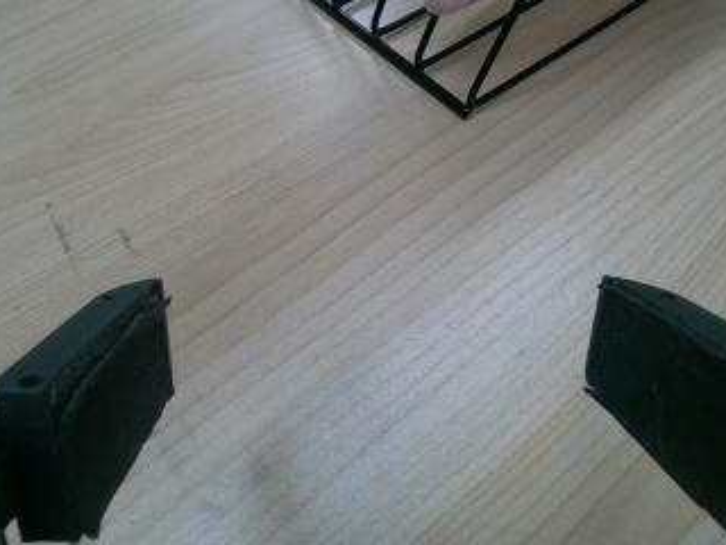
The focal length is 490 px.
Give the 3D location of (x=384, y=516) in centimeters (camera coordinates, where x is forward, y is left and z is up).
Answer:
(13.4, -0.6, -6.6)

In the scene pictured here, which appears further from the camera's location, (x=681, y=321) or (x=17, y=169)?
(x=17, y=169)

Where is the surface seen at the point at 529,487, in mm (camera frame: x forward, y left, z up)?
(138, -45, -59)

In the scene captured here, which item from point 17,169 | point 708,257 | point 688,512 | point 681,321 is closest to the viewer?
point 681,321

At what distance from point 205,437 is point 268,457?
2.1cm

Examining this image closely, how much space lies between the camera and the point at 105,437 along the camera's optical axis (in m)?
0.069

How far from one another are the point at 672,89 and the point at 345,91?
135mm

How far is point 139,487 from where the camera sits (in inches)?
5.41

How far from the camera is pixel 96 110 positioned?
216 millimetres

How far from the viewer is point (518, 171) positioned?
192 mm

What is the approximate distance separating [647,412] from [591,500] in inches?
2.51

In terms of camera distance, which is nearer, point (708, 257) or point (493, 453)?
point (493, 453)

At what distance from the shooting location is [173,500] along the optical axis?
0.136 metres

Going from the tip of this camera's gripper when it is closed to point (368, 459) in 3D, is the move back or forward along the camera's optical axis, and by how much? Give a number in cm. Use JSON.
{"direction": "forward", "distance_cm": 2.8}

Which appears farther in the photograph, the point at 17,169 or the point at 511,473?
the point at 17,169

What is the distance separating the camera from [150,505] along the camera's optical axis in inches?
5.33

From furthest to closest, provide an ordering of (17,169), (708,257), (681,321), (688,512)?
1. (17,169)
2. (708,257)
3. (688,512)
4. (681,321)

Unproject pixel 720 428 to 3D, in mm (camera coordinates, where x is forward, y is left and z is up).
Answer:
(72, -49, -21)

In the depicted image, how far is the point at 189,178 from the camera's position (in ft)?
0.637

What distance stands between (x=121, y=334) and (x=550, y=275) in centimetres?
13.8

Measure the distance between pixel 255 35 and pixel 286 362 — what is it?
17.0 cm

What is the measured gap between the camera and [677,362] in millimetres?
79

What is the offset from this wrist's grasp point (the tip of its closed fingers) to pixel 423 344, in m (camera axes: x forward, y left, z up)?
(0.046, -0.017, -0.016)

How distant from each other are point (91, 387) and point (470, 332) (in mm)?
119

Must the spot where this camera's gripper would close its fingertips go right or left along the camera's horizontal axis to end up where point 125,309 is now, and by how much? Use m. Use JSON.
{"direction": "left", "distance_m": 0.041}

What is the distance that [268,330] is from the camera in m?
0.162

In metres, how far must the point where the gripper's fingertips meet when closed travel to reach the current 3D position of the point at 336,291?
0.056
